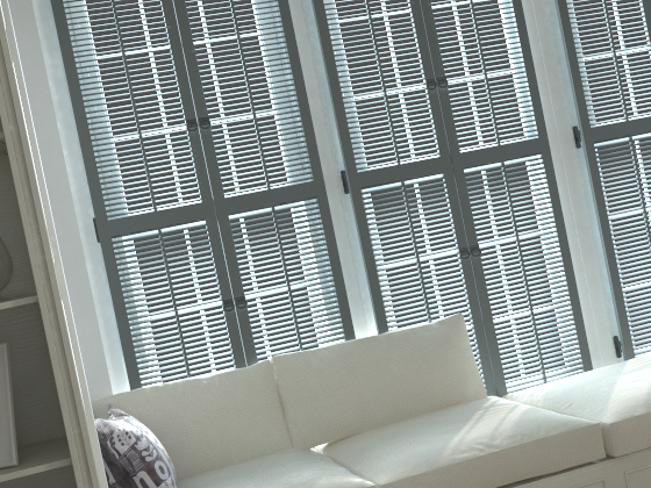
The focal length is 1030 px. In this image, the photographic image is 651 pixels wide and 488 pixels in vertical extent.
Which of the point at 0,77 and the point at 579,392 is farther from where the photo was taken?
the point at 579,392

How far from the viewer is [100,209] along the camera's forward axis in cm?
365

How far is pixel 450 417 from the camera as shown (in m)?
3.68

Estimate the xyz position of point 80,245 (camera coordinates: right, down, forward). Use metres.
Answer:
(-0.87, 0.01, 3.66)

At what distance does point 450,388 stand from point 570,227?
35.6 inches

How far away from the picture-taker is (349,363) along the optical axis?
149 inches

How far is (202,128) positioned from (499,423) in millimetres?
1481

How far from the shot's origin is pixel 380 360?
150 inches

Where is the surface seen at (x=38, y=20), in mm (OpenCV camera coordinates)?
(-1027, -802, 3666)

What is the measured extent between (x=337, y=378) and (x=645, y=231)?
1483 mm

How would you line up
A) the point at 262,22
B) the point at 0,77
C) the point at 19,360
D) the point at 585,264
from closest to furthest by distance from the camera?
1. the point at 0,77
2. the point at 19,360
3. the point at 262,22
4. the point at 585,264

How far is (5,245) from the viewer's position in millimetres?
2648

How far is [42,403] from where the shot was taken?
111 inches

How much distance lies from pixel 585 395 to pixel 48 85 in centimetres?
220

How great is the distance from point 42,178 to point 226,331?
3.73 feet

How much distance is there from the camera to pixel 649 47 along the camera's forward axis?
4324 millimetres

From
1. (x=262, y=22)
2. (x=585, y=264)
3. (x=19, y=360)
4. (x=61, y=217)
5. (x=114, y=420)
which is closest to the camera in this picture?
(x=19, y=360)

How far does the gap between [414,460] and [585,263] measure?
1418 millimetres

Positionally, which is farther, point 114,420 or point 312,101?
point 312,101

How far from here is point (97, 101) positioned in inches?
147

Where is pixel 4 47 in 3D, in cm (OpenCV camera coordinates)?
(-77, -47, 245)

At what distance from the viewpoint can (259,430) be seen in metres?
3.66

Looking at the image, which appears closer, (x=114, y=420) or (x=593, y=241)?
(x=114, y=420)
